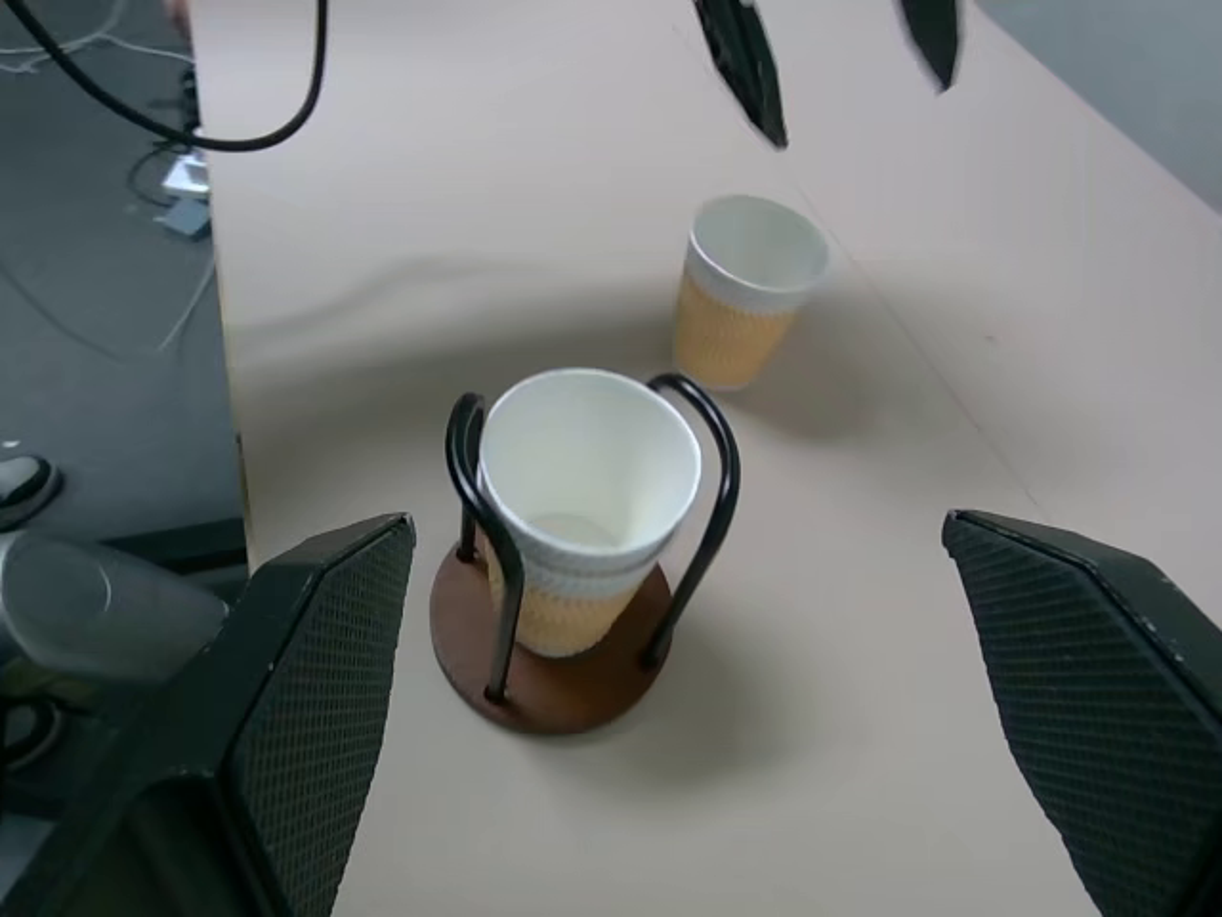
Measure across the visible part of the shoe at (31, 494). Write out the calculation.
True size ~ 8.8 cm
Opposite edges: (31, 457), (31, 516)
Size in pixels = 516 - 457 = 59 px
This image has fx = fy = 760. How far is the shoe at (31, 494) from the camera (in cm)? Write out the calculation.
Distance from the camera = focal length * true size / size in pixels = 760 * 8.8 / 59 = 113.4 cm
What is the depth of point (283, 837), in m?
0.06
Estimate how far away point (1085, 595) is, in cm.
7.4
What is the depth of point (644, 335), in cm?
43.6
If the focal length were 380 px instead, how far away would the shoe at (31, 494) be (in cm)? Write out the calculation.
Distance from the camera = focal length * true size / size in pixels = 380 * 8.8 / 59 = 56.7 cm
